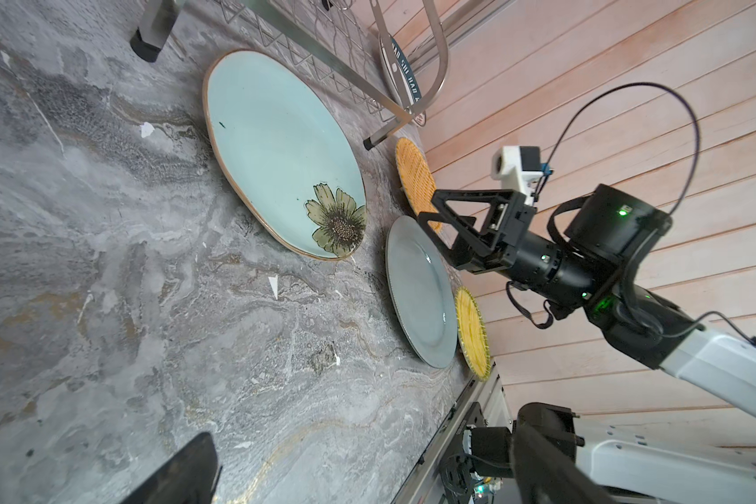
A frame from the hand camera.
Expressed in the hand's own frame, the displacement to the pale green plate at [281, 149] is 8.1 centimeters to the left, 5.7 centimeters up and 25.0 centimeters forward.
Moving straight along its axis, the tool tip reaches the level of the grey-blue plate at [421, 290] after 35.2 centimeters.
The horizontal offset in the image from the tool tip to the grey-blue plate at [421, 290] is 9.1 centimeters to the right.
